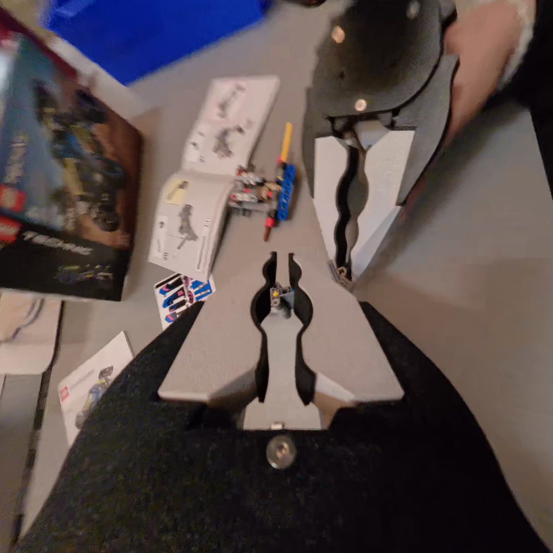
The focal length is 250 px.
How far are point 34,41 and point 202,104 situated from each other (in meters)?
0.360

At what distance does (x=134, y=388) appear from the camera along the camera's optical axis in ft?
0.217

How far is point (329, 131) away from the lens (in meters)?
0.168

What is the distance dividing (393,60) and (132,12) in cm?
37.9

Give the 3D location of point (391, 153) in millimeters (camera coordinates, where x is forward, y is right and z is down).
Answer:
(147, 69, -73)

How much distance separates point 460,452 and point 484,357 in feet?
0.579

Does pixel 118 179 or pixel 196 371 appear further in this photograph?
pixel 118 179

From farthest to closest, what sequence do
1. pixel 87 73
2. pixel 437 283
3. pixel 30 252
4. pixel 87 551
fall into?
pixel 87 73, pixel 30 252, pixel 437 283, pixel 87 551

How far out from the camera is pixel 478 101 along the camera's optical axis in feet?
0.488

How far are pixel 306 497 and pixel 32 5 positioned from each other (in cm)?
462.6

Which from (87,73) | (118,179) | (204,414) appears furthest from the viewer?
(87,73)

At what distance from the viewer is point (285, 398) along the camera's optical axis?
23.1cm

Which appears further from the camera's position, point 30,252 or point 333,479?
point 30,252

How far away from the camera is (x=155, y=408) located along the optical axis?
61 millimetres

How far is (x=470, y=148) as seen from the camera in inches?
8.42

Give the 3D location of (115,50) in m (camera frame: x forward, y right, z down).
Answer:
(0.374, -0.231, -0.326)

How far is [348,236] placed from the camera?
9.31 inches

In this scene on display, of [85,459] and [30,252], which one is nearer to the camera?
[85,459]

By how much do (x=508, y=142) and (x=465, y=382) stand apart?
20.1 centimetres

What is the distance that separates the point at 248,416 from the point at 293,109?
34.1 centimetres

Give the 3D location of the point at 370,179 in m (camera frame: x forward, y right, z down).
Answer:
(0.158, 0.060, -0.062)

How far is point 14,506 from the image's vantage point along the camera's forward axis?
33.2cm

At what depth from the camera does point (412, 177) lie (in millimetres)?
143
